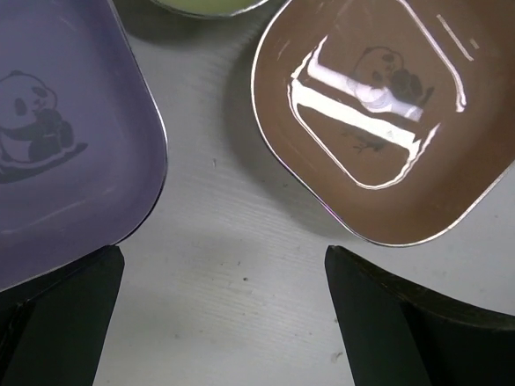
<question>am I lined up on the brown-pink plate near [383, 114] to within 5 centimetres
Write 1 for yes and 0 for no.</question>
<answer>0</answer>
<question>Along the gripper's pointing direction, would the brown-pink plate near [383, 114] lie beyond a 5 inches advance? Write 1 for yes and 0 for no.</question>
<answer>0</answer>
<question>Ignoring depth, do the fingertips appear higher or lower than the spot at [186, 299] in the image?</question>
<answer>Higher</answer>
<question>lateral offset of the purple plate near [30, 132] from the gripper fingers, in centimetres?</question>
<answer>Left 9.9 centimetres</answer>
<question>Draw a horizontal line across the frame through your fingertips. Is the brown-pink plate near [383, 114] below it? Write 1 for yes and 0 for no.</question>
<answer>0</answer>
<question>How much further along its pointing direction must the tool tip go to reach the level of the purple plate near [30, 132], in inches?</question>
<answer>2.5 inches</answer>
